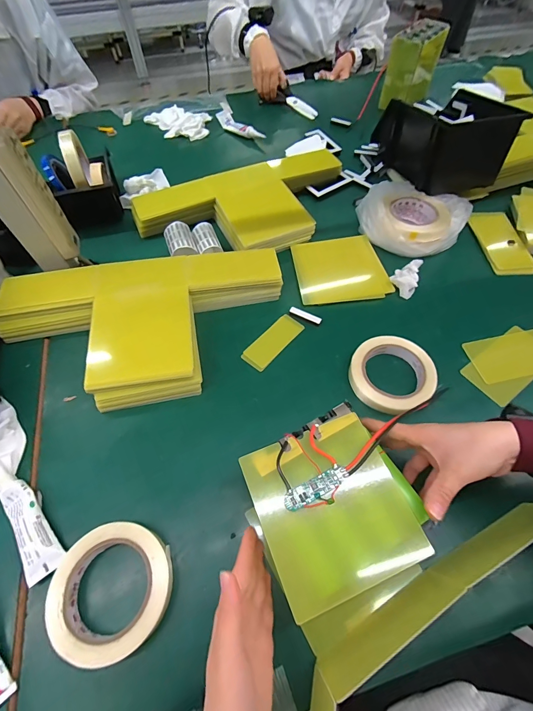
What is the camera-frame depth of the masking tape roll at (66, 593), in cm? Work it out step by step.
Opposite edges: (106, 523), (106, 667)
Physical size across the line of sight ≈ 14.4 cm
Apparent size = 667 − 523 = 144 px
Focal length ≈ 330 px
Distance = focal length × physical size ÷ apparent size = 330 × 14.4 ÷ 144 = 33.0 cm
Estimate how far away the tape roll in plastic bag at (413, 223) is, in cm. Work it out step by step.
Opposite edges: (356, 202), (461, 232)
Physical size across the line of sight ≈ 19.8 cm
Apparent size = √((461 − 356)² + (232 − 202)²) = 109 px
Distance = focal length × physical size ÷ apparent size = 330 × 19.8 ÷ 109 = 59.9 cm
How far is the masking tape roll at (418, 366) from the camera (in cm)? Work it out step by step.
Opposite edges: (348, 375), (438, 376)
Physical size across the line of sight ≈ 12.4 cm
Apparent size = √((438 − 348)² + (376 − 375)²) = 90 px
Distance = focal length × physical size ÷ apparent size = 330 × 12.4 ÷ 90 = 45.5 cm
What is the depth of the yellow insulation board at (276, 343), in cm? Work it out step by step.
Opposite edges: (294, 319), (249, 365)
Physical size across the line of sight ≈ 9.8 cm
Apparent size = √((294 − 249)² + (365 − 319)²) = 64 px
Distance = focal length × physical size ÷ apparent size = 330 × 9.8 ÷ 64 = 50.5 cm
